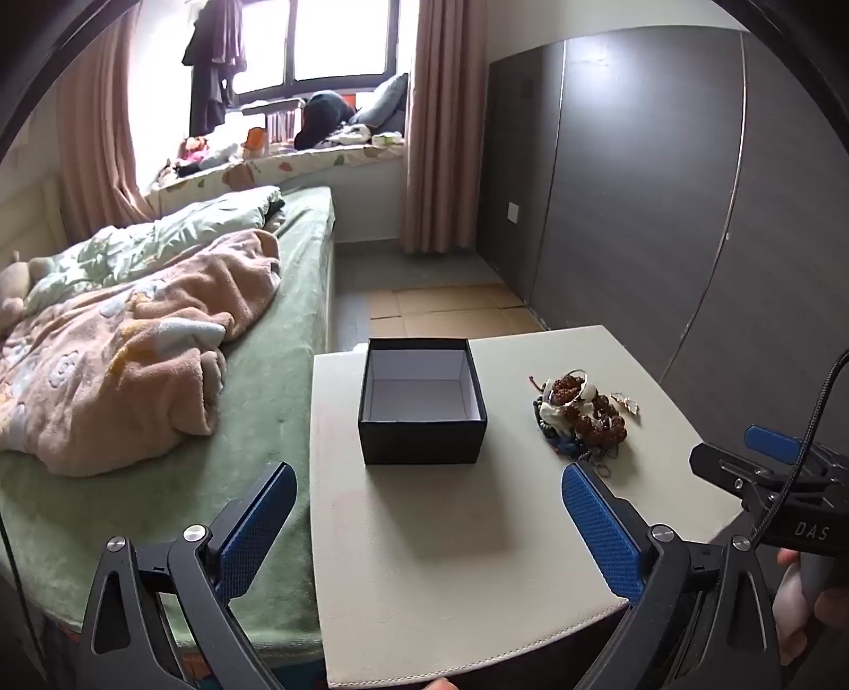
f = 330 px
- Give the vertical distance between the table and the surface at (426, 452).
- 0.7 in
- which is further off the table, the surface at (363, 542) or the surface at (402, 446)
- The surface at (402, 446)
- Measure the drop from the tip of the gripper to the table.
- 5.5 in
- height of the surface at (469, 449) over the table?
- 0.8 in
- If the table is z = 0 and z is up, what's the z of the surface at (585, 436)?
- 0.7 in
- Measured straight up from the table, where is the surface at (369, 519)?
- 0.0 in
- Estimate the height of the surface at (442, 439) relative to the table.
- 1.4 in
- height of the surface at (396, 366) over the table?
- 0.8 in
